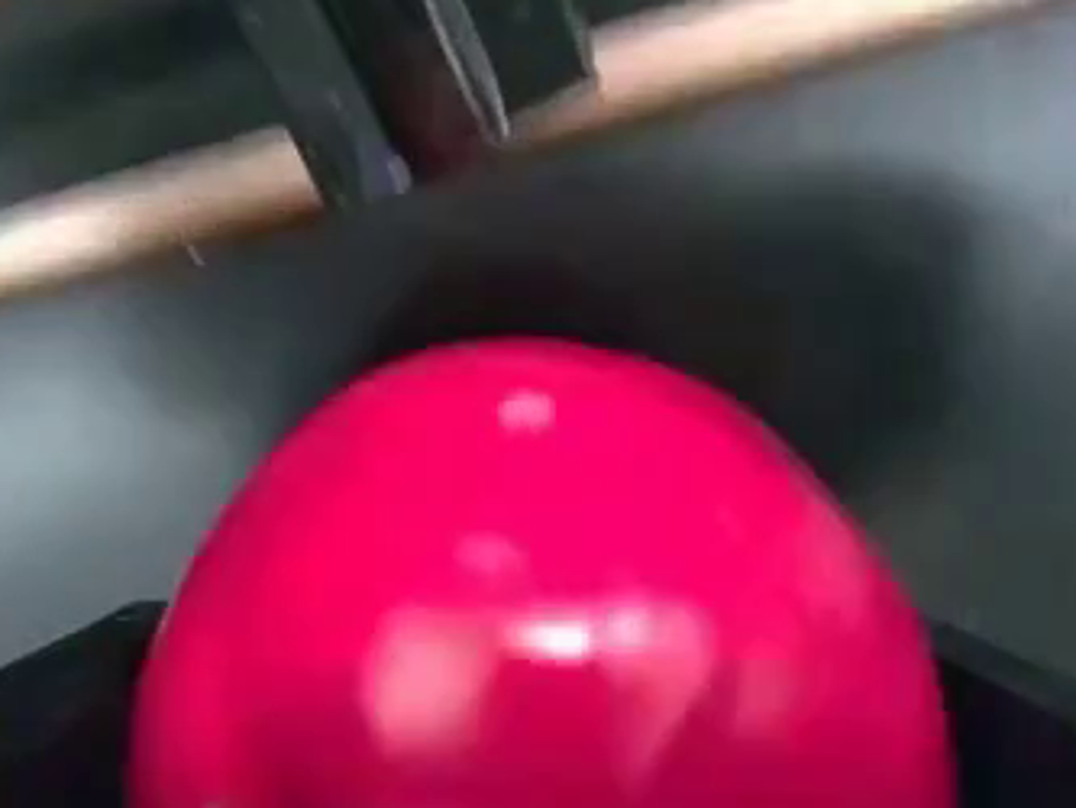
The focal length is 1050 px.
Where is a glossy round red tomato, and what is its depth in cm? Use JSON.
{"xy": [538, 670], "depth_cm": 6.9}
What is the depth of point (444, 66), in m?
0.081
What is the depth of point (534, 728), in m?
0.068
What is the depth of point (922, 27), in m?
0.098
